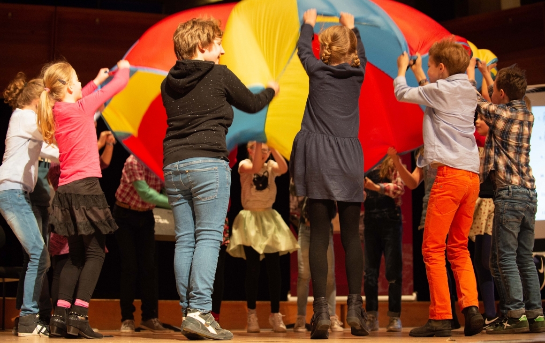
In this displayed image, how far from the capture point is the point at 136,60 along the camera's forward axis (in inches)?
126

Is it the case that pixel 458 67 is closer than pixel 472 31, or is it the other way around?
pixel 458 67

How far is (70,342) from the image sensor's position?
7.56ft

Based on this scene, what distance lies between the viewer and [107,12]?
16.3 ft

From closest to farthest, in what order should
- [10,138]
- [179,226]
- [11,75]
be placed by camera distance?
[179,226], [10,138], [11,75]

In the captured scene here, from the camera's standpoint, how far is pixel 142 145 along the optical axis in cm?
328

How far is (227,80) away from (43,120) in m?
0.93

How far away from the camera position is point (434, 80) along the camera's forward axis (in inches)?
108

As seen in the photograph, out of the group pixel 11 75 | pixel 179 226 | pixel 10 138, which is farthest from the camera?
pixel 11 75

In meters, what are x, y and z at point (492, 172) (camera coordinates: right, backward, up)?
(1.16, -2.96, 0.00)

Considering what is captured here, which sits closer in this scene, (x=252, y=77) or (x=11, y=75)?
(x=252, y=77)

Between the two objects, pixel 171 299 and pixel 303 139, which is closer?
pixel 303 139

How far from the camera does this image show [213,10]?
3.34 meters

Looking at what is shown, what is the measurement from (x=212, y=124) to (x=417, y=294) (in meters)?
3.56

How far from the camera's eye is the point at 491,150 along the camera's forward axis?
2949 mm

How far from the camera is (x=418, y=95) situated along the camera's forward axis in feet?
8.54

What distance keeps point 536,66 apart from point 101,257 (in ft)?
12.6

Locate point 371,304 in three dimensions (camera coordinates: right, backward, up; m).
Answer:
(0.68, -3.89, -0.93)

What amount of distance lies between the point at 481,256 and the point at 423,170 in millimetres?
640

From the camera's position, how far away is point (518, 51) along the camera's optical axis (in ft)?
15.7

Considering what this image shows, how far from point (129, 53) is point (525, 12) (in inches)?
133

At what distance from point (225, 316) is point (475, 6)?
368 centimetres

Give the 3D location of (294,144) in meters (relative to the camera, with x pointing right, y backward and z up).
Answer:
(0.10, -2.55, 0.12)
